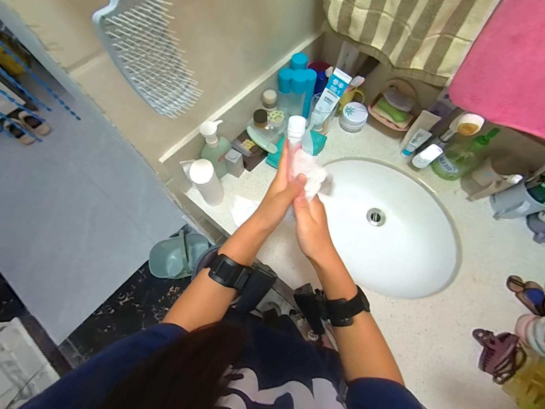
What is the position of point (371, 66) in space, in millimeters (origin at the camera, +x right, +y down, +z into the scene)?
(267, -374, 644)

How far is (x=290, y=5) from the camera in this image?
0.54 metres

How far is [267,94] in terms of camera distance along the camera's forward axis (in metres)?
0.63

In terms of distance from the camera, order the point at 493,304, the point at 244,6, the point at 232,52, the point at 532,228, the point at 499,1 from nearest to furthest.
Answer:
the point at 499,1 < the point at 244,6 < the point at 232,52 < the point at 493,304 < the point at 532,228

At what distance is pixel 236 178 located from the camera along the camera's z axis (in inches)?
26.50

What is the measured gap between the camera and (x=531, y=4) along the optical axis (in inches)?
12.25

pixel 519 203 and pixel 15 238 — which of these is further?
pixel 15 238

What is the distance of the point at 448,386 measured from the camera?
0.50 m

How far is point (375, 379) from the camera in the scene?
1.004ft

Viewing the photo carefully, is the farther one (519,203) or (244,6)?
(519,203)

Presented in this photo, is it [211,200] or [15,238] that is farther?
[15,238]

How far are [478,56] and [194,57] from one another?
47.8cm

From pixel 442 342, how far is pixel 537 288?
26.9 centimetres

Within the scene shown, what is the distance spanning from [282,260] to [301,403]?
351 millimetres

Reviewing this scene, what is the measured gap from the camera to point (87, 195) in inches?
62.35

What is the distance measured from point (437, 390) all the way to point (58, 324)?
162.8cm

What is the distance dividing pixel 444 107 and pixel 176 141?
0.65m

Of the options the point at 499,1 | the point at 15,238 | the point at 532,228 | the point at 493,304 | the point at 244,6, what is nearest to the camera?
the point at 499,1

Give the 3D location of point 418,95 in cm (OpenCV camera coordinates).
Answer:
(39.9, -29.7, 64.9)

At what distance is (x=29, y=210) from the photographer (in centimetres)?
155.5

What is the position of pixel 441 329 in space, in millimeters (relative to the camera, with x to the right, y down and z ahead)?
(374, 276, 528)

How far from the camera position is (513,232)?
62.9 centimetres

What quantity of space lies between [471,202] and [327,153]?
413mm
